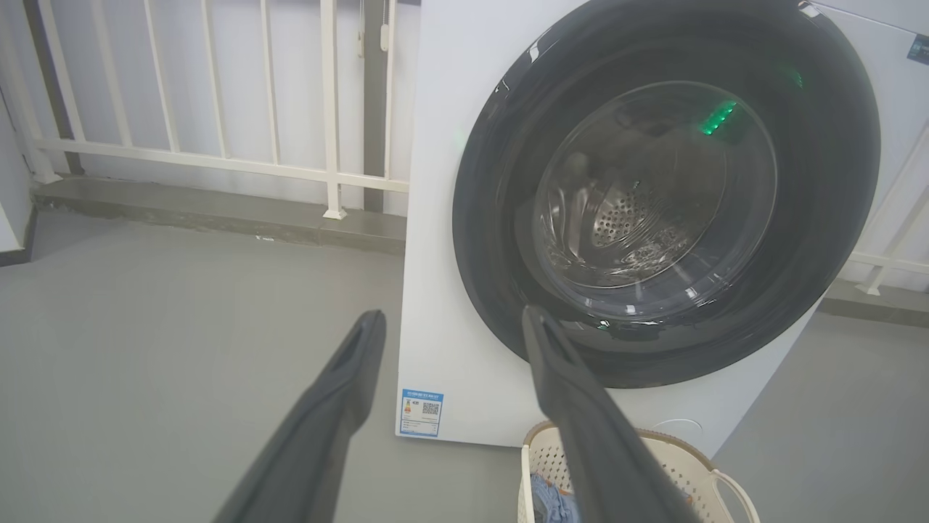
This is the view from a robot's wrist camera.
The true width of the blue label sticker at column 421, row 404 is 7 cm.
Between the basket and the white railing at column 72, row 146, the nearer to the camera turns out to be the basket.
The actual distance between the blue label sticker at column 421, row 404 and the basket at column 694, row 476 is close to 43 cm.
